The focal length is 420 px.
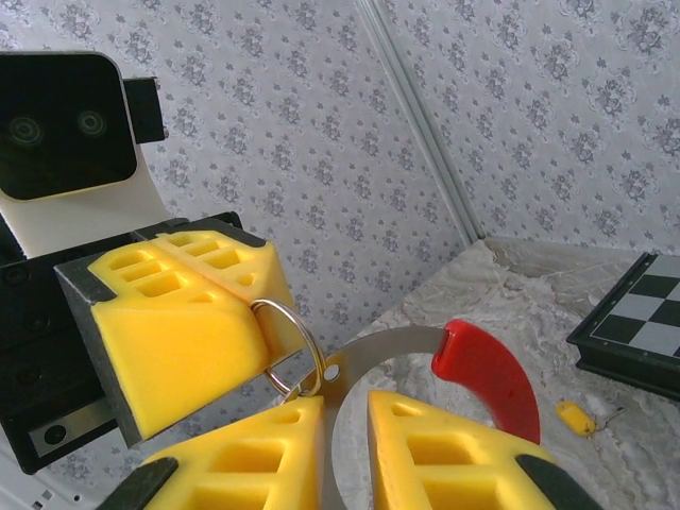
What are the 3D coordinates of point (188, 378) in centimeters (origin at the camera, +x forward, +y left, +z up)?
(9.3, 3.4, -2.8)

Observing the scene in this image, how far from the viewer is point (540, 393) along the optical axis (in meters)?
0.48

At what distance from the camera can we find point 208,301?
9.8 cm

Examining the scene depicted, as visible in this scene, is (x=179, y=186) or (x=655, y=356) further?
(x=179, y=186)

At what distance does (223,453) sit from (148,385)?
1.35 inches

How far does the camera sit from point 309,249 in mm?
811

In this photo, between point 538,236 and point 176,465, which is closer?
point 176,465

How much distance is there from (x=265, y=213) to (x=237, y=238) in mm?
651

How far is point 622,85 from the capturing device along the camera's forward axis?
520 millimetres

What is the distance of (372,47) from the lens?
0.81 metres

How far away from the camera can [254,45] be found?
2.377ft

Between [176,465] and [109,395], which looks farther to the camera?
[109,395]

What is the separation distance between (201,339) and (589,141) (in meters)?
0.67

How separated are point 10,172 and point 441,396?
21.06 inches

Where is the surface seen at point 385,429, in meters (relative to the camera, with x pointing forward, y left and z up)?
(0.072, -0.008, -0.031)

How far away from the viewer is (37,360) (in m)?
0.13

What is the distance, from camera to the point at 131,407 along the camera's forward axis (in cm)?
9.6
